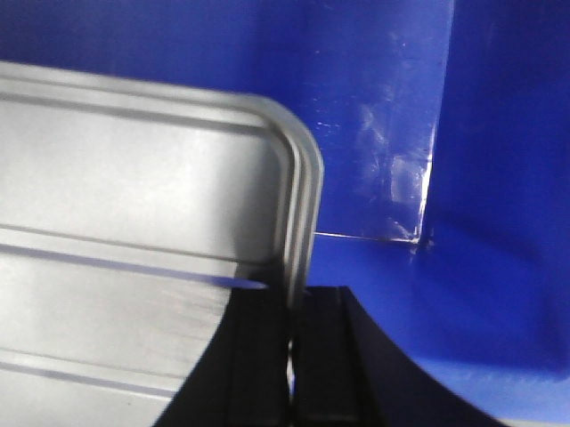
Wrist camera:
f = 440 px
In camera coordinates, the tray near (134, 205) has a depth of 0.116 m.
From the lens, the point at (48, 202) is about 0.119 m away.
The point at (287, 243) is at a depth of 0.110 m.
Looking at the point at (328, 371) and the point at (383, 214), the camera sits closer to the point at (328, 371).
